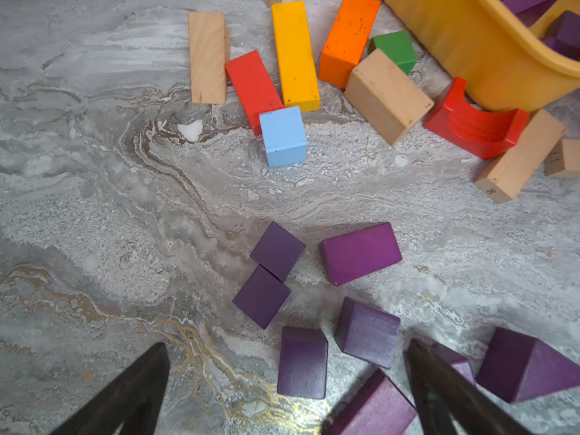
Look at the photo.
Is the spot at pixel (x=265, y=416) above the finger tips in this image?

No.

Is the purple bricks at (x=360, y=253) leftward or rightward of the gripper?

Easy: right.

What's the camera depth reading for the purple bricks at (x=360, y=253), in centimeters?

The camera is 17 centimeters from the purple bricks at (x=360, y=253).

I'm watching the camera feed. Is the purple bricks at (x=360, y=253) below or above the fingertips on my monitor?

In the photo, the purple bricks at (x=360, y=253) is above the fingertips.

